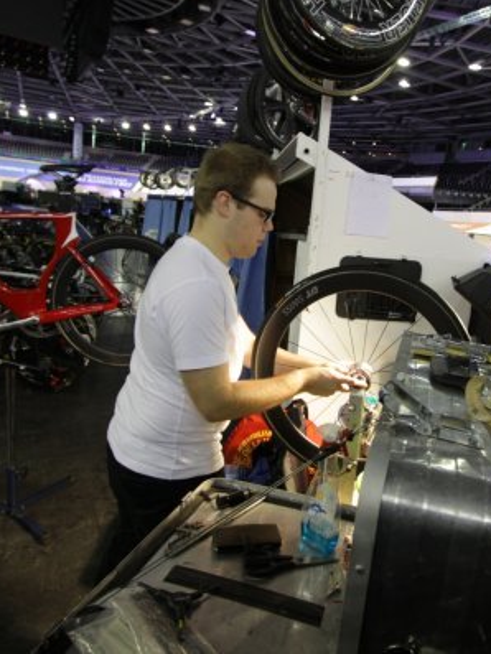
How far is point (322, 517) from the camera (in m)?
1.124
